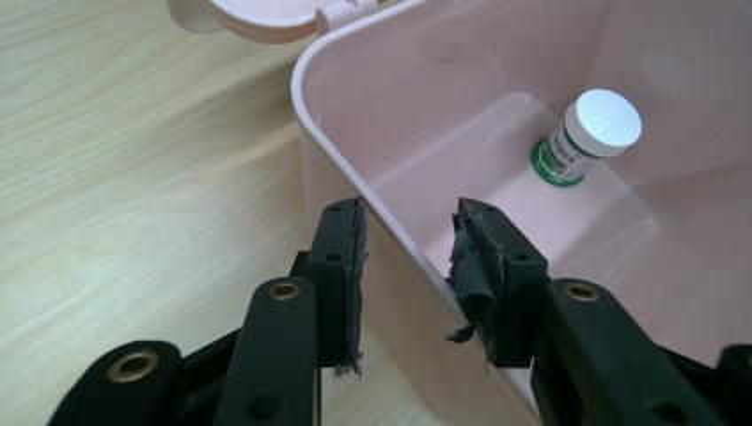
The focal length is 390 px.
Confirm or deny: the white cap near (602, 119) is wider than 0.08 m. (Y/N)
N
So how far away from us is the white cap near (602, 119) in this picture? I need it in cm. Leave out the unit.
21.8
